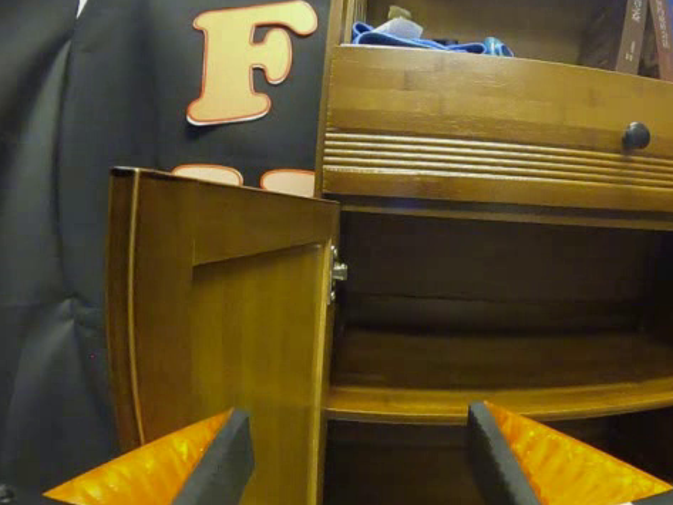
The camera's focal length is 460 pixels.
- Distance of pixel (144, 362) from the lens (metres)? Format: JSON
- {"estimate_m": 0.133}
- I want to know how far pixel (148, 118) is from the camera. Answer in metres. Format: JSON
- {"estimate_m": 0.916}
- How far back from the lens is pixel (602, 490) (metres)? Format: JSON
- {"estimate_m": 0.083}
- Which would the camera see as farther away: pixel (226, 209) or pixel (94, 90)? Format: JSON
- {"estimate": "pixel (94, 90)"}
